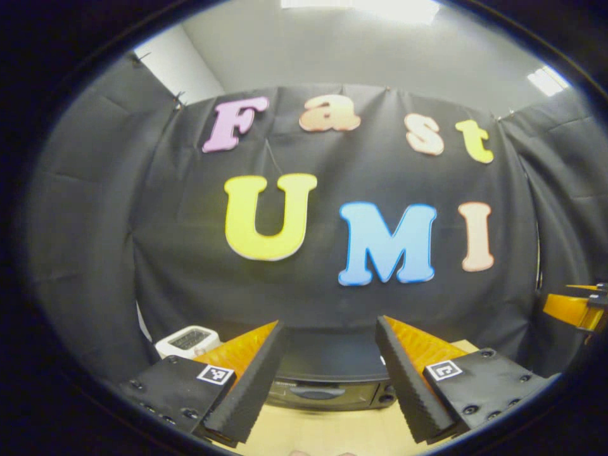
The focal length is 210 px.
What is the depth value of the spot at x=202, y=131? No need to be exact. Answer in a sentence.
The spot at x=202, y=131 sits about 646 mm away.
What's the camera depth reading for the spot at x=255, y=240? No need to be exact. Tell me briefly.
Roughly 589 mm.
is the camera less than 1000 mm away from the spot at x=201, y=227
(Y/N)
Y
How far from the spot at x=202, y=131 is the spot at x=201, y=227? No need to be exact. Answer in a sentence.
I get 434 mm.
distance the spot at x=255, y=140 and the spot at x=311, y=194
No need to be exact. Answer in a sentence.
I get 292 mm.
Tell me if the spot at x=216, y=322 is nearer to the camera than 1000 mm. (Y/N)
Y
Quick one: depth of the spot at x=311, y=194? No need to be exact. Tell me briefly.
Close to 573 mm.
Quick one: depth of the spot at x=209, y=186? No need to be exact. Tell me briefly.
About 620 mm from the camera.
